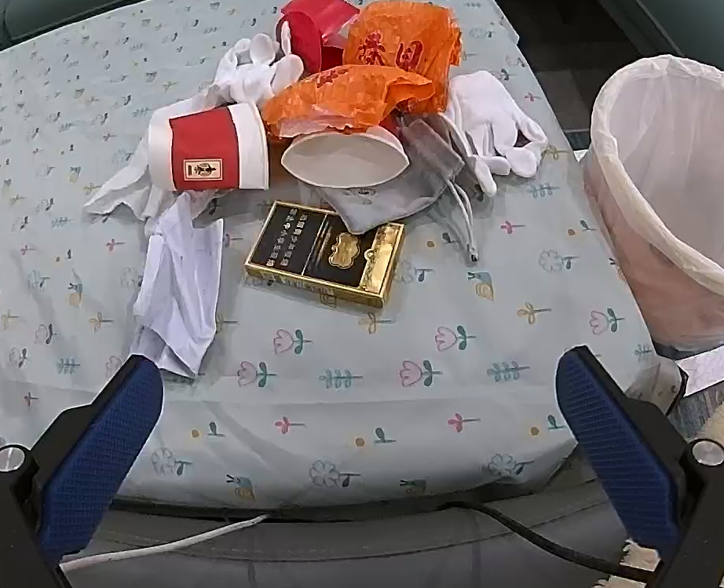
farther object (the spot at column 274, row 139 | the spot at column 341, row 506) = spot at column 274, row 139
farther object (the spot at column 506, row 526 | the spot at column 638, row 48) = spot at column 638, row 48
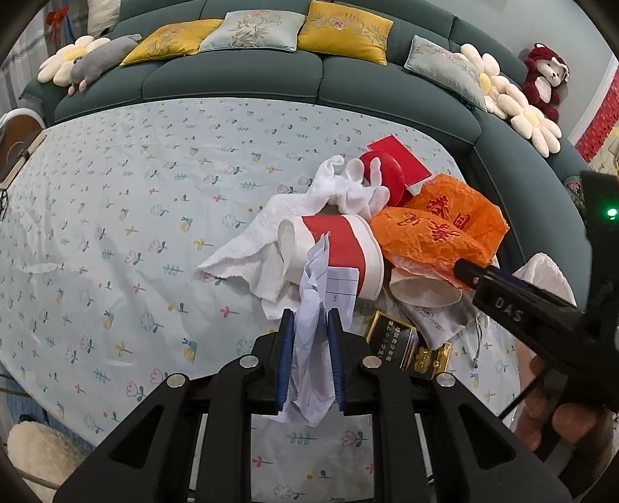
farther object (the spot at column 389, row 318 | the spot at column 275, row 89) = spot at column 275, row 89
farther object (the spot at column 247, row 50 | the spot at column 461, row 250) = spot at column 247, row 50
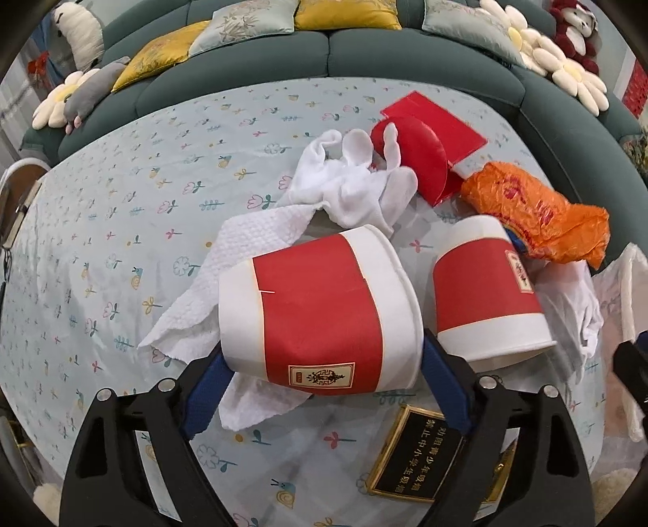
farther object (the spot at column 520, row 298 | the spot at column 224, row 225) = spot at column 224, row 225
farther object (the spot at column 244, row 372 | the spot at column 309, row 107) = spot at column 309, row 107
